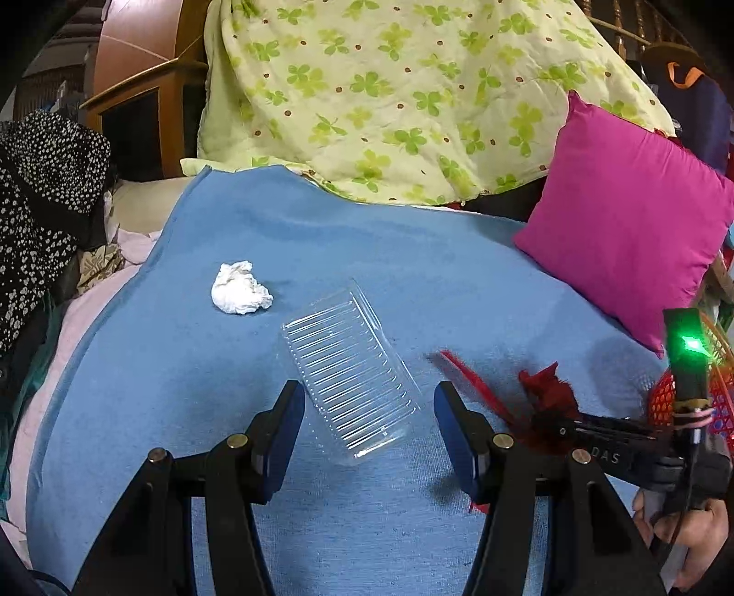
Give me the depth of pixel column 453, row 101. approximately 67 cm
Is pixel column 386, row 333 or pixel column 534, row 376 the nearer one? pixel column 534, row 376
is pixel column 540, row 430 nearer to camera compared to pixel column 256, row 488 no
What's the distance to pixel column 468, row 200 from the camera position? approximately 77 cm
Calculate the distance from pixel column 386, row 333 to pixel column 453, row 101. approximately 83 cm
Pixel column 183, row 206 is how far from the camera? approximately 44 cm
